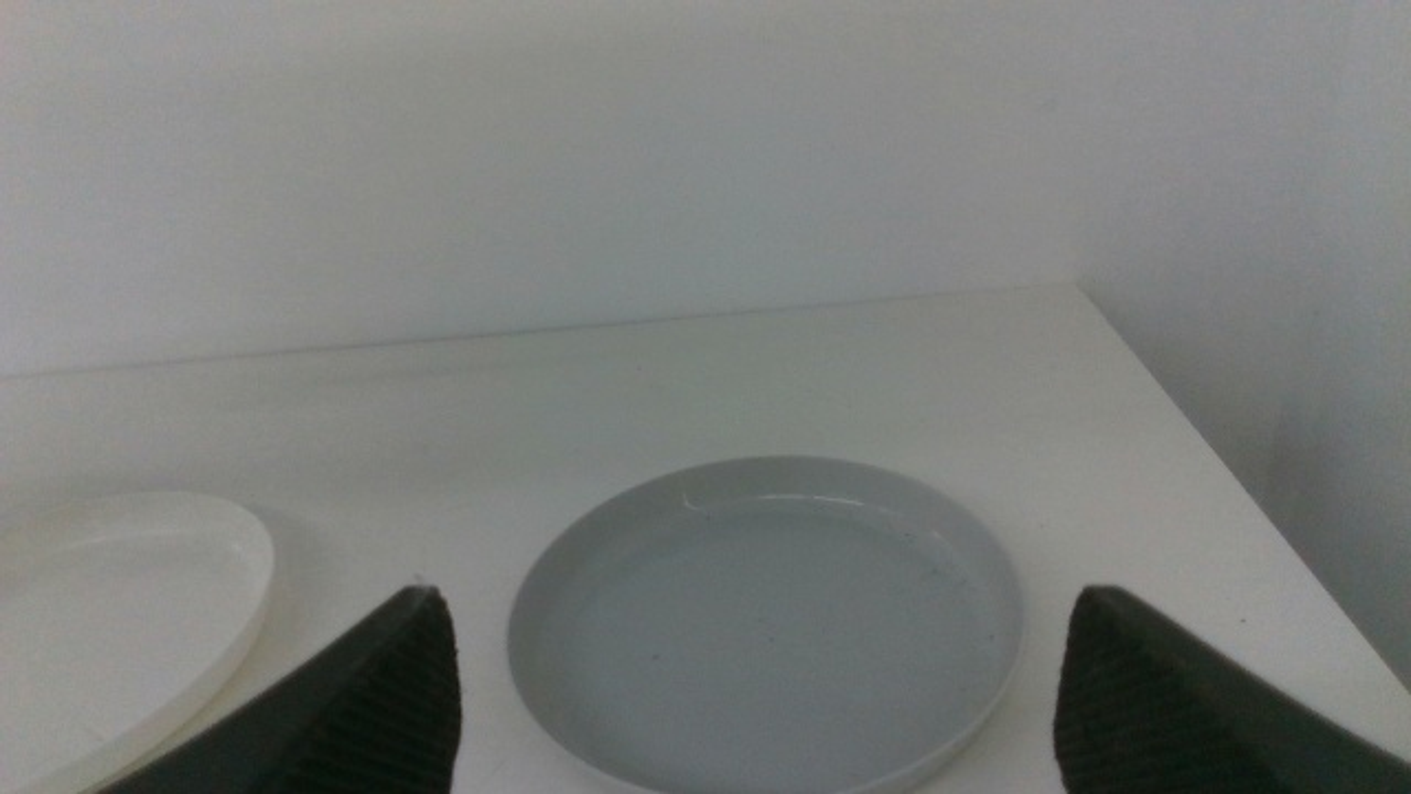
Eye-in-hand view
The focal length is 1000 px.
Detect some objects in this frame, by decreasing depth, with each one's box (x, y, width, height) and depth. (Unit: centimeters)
1. white plate: [0, 494, 273, 300]; 41.1 cm
2. white plate: [507, 457, 516, 337]; 37.3 cm

